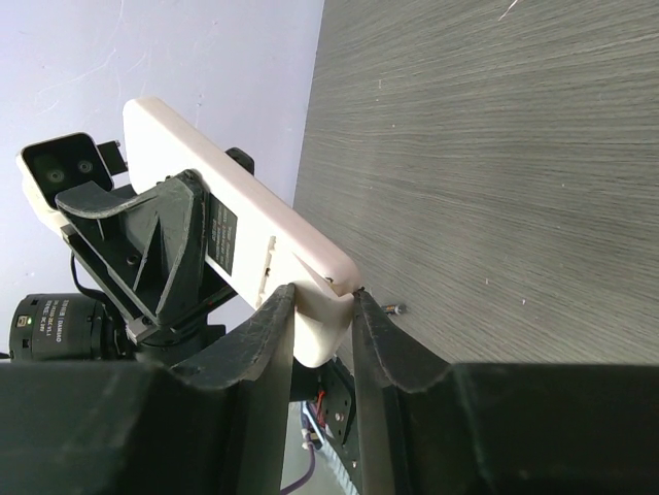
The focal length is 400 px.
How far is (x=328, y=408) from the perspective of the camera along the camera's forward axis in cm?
49.8

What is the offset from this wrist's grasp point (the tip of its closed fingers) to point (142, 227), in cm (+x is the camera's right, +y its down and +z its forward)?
(-8.9, -2.8, 4.5)

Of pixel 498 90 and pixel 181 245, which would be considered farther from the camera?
pixel 498 90

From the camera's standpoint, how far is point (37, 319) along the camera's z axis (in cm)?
25.9

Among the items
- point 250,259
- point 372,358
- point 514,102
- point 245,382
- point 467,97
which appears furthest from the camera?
point 467,97

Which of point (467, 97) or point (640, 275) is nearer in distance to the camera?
point (640, 275)

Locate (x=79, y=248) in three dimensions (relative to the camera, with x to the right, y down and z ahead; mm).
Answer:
(-141, 0, 225)

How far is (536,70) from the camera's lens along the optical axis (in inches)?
10.48

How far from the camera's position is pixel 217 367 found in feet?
0.242

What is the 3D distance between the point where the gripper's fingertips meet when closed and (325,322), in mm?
10

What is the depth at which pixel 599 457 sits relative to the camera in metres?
0.029

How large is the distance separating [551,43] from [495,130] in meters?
0.063

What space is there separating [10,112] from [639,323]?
29.92 inches

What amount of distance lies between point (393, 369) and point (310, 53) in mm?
714

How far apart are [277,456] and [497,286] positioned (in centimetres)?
22.8

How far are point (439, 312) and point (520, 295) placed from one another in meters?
0.084

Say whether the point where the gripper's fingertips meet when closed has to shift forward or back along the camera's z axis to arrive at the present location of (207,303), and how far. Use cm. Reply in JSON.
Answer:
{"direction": "forward", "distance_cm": 6.5}

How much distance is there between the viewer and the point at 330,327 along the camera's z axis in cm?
14.4

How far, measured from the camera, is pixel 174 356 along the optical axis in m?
0.274

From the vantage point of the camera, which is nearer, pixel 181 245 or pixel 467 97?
pixel 181 245

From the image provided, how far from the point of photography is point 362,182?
0.478 metres

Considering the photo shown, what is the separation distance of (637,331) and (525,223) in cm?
9.2

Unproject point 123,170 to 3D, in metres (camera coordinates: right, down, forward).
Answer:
(-0.146, -0.053, 0.280)

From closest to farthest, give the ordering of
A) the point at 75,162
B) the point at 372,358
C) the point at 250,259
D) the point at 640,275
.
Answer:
the point at 372,358 → the point at 250,259 → the point at 640,275 → the point at 75,162

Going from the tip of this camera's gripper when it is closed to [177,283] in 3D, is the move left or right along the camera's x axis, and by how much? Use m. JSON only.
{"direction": "left", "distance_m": 0.066}

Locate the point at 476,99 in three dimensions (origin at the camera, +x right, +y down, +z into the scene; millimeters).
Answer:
(114, -116, 316)

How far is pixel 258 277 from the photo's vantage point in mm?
161
